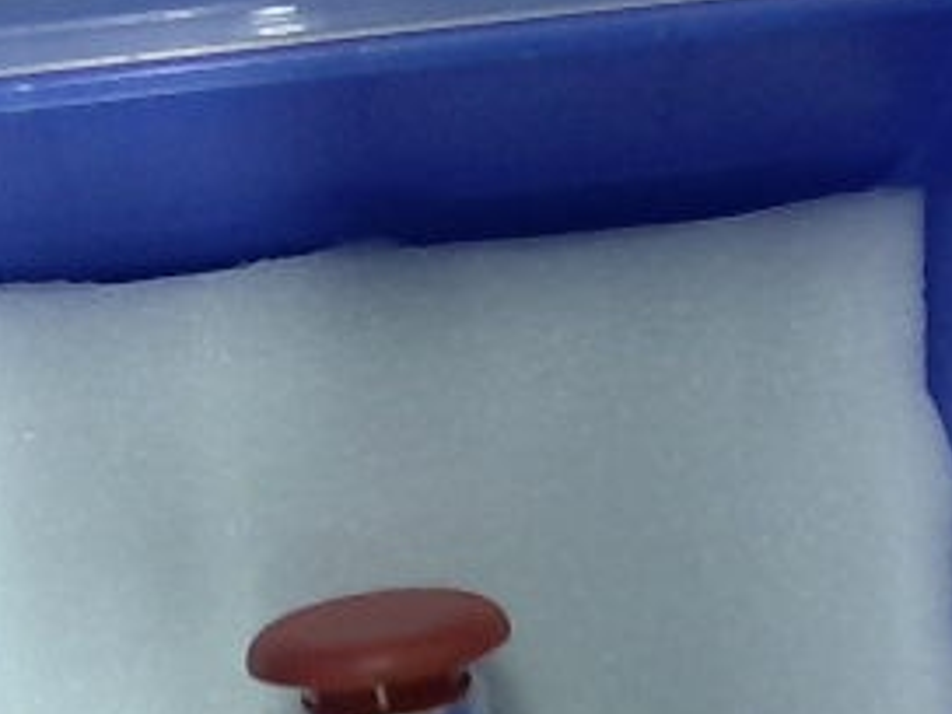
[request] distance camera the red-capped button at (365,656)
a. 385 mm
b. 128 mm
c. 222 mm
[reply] c
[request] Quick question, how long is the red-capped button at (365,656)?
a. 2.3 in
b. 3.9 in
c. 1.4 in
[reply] c
